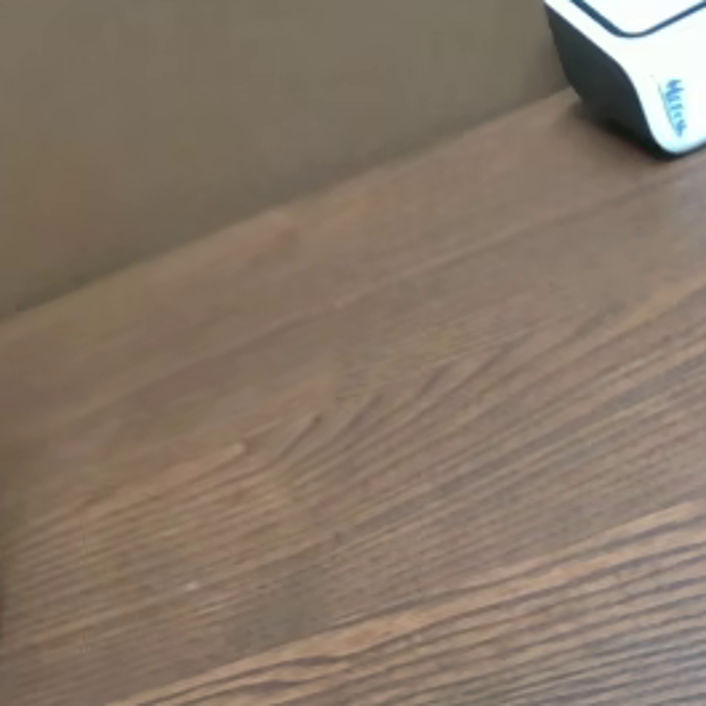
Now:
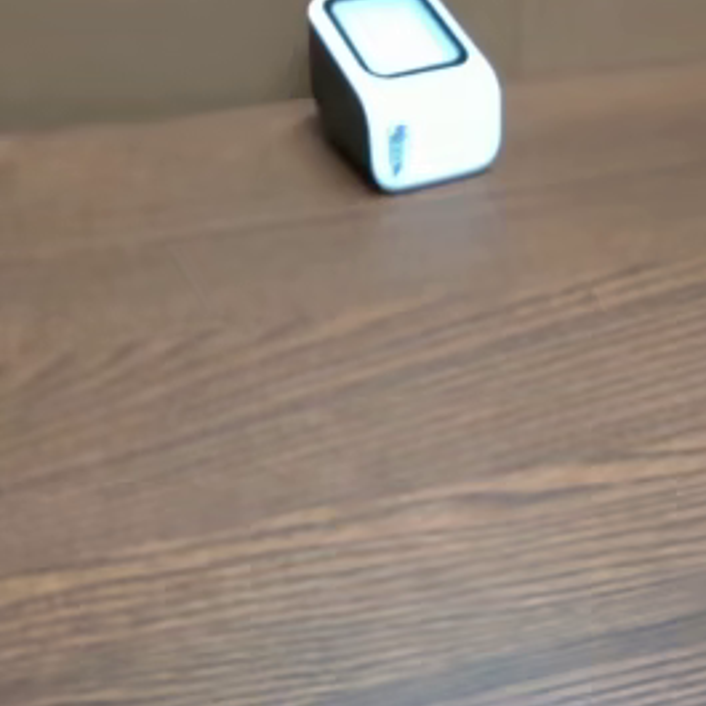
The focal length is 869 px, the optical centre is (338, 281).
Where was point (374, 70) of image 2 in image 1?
[627, 32]
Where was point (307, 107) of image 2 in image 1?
[568, 97]
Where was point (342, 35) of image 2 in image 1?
[583, 8]
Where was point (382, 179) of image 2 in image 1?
[666, 143]
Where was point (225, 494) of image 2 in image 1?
[568, 505]
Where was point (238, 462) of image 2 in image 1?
[575, 469]
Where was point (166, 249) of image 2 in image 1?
[453, 270]
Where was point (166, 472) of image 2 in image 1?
[501, 492]
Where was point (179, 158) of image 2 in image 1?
[448, 181]
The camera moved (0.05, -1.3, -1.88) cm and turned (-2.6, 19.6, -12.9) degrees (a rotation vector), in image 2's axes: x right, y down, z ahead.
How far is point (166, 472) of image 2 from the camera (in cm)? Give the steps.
Match in image 1: (501, 492)
Lens distortion: small
Corrected for the turn = (501, 492) rotated by (2.6, -19.6, 12.9) degrees = (156, 449)
Shift in y = 449 − 472 = -23 px
Pixels from centre = 449 − 281 = 168 px
Depth = (focal length × move down − pixels from centre × move ahead) ÷ shift = (869 × (-1.3) − 168 × (-1.88)) ÷ (-23) = (-1129.7 − (-315.84)) ÷ (-23) = -813.86 ÷ (-23) = 35.4 cm
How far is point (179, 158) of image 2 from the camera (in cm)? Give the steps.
Match in image 1: (448, 181)
Lens distortion: small
Corrected for the turn = (448, 181) rotated by (2.6, -19.6, 12.9) degrees = (174, 133)
Shift in y = 133 − 158 = -25 px
Pixels from centre = 133 − 281 = -148 px
Depth = (focal length × move down − pixels from centre × move ahead) ÷ shift = (869 × (-1.3) − (-148) × (-1.88)) ÷ (-25) = (-1129.7 − 278.24) ÷ (-25) = -1407.94 ÷ (-25) = 56.3 cm
